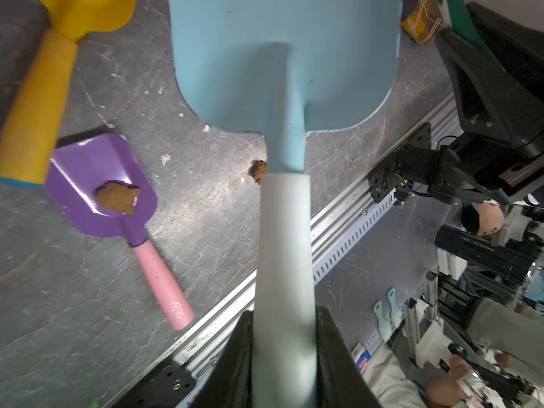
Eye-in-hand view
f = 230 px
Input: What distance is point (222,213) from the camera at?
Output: About 11in.
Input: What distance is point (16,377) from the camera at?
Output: About 9in.
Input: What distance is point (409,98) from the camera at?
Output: About 16in.
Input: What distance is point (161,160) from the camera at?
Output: About 9in.
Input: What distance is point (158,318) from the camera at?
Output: About 11in.
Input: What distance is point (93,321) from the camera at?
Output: About 10in.
